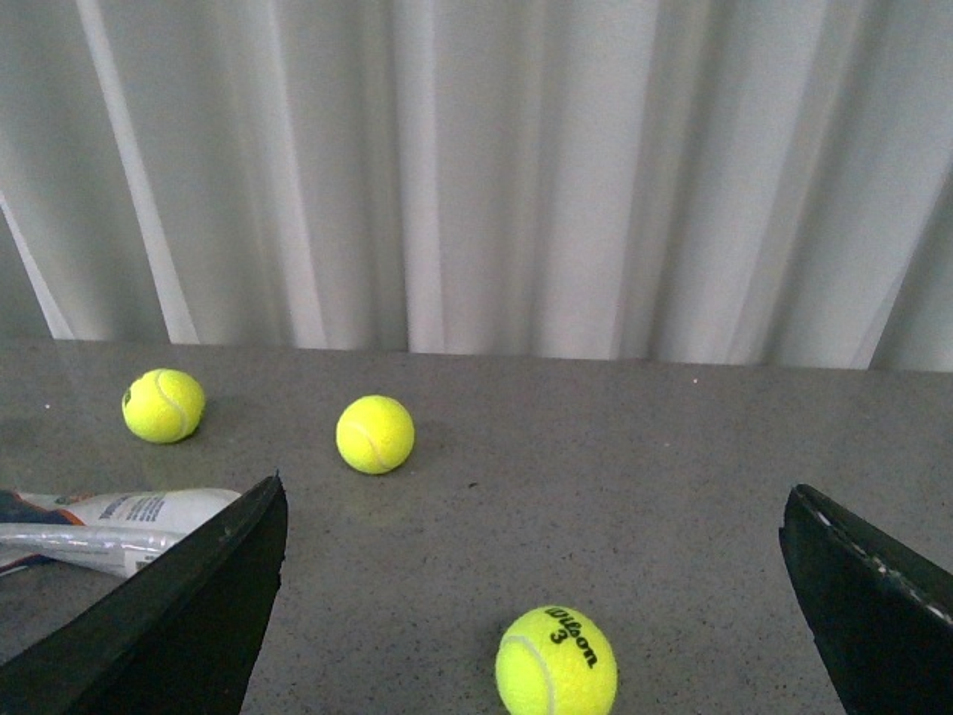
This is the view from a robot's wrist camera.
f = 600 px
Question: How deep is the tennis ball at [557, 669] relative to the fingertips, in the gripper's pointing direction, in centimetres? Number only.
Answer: 11.1

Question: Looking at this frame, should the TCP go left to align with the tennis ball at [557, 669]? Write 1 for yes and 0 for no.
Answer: 0

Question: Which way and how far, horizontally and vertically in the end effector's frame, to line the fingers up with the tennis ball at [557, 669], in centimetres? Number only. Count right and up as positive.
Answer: (3.4, -22.2)

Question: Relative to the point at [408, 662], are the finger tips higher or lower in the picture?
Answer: higher

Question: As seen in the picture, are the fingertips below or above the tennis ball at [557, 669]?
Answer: above

